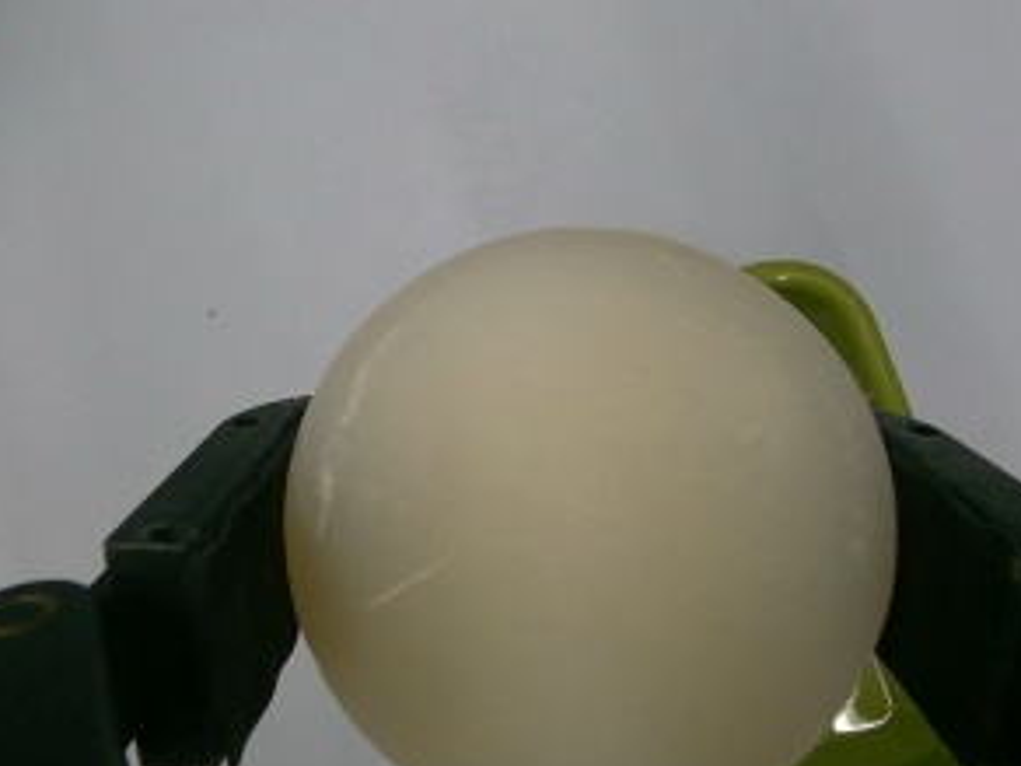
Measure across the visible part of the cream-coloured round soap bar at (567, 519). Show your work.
Actual size ≈ 6.3 cm
Edges: (288, 519), (893, 519)
Apparent size = 893 − 288 = 605 px
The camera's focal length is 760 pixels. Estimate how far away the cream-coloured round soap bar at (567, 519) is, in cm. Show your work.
Depth = focal length × actual size / apparent size = 760 × 6.3 / 605 = 7.9 cm
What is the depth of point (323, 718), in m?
0.192
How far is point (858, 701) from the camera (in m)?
0.182
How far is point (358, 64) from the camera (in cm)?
22.1
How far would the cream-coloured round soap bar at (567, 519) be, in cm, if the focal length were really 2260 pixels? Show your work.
Depth = focal length × actual size / apparent size = 2260 × 6.3 / 605 = 23.5 cm
